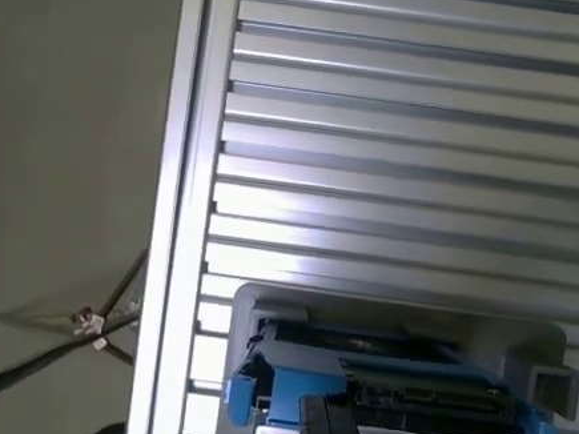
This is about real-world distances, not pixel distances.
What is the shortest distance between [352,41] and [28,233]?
1.002m

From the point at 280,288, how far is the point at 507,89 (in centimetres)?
19.9

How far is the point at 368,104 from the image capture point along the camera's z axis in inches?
14.07

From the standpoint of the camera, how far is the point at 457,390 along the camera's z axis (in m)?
0.199

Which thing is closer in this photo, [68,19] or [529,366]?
[529,366]

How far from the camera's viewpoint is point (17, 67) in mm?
1173

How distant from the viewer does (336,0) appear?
1.185 ft

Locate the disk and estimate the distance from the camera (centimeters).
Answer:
(389, 376), 20.9 centimeters

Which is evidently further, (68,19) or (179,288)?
(68,19)

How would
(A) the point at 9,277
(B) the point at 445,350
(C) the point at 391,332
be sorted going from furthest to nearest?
(A) the point at 9,277, (C) the point at 391,332, (B) the point at 445,350

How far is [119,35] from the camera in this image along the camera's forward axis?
1176mm

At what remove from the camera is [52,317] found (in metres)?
1.123

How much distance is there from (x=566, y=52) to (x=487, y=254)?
0.471 ft

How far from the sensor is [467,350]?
0.340 meters

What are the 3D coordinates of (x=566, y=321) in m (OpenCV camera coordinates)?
(0.182, 0.069, 0.343)

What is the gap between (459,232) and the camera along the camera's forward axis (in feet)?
1.145

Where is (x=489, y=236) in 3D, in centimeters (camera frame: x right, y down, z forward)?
(13.2, 1.3, 34.9)

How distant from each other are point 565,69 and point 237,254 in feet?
0.816
